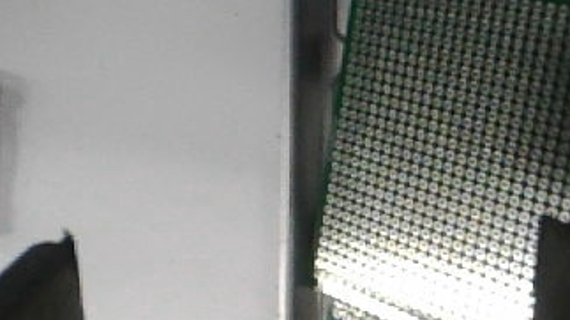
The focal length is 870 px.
hmm, the thin green circuit board located at (496, 106)... left of my hand or right?
(A) left
(B) right
-> B
Let me know the depth of the thin green circuit board located at (496, 106).
(A) 12.6 inches
(B) 7.0 inches
(C) 3.9 inches
-> B
